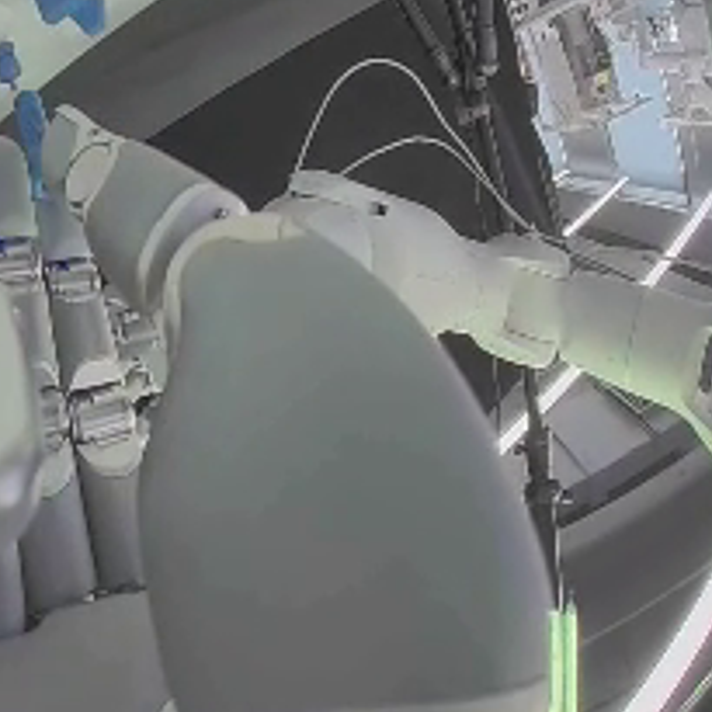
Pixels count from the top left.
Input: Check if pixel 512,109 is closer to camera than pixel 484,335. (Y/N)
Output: N
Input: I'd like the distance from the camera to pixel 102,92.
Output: About 37.3 cm.
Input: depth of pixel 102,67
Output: Around 32.1 cm.
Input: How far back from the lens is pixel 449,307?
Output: Approximately 45.3 cm.
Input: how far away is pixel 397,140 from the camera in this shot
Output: Maybe 79.1 cm.
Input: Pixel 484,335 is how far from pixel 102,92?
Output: Roughly 44.1 cm.
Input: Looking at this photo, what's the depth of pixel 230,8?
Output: The camera is 37.8 cm from pixel 230,8.
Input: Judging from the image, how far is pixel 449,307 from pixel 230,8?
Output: Around 30.2 cm, point to point.
